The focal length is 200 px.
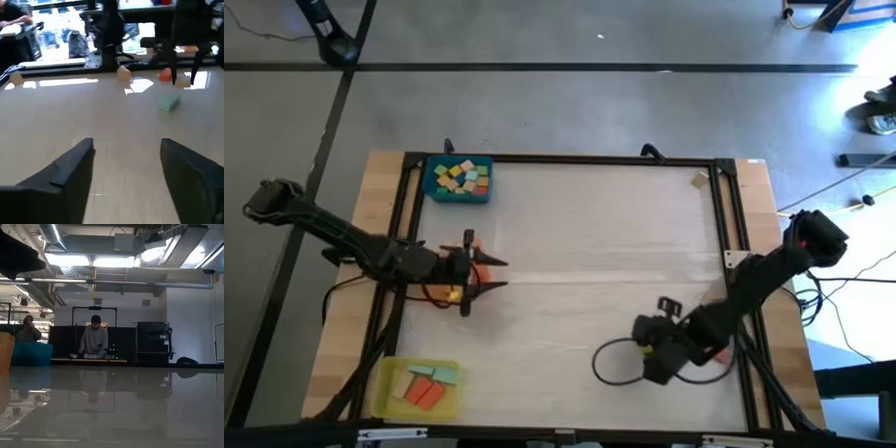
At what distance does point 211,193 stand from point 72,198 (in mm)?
44

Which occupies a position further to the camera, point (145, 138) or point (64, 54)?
point (64, 54)

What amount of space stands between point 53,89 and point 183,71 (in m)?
0.41

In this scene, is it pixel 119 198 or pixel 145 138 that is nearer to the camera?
pixel 119 198

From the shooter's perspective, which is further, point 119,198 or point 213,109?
point 213,109

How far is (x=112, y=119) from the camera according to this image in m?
0.46

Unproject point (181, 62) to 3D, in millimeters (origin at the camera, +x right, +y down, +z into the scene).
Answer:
(227, -162, 673)

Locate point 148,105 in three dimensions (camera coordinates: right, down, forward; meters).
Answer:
(0.088, -0.014, 0.494)

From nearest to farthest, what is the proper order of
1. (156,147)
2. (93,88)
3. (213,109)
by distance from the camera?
(156,147) < (213,109) < (93,88)

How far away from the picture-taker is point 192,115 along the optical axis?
0.45 m

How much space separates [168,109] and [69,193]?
0.43 metres

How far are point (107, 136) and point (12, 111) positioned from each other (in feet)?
0.91

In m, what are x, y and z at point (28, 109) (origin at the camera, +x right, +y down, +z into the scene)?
(-0.220, -0.007, 0.520)

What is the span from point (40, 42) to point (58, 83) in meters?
2.25

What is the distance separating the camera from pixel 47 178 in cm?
6.3

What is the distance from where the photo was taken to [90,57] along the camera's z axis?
2.510ft

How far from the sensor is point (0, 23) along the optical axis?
2079 mm

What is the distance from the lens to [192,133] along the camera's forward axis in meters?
0.40

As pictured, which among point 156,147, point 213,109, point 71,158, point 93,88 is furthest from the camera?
point 93,88

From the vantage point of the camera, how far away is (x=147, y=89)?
1.856 feet

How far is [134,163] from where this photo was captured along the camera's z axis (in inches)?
13.68

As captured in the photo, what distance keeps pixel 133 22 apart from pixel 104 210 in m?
0.84

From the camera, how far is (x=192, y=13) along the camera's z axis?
0.36 meters
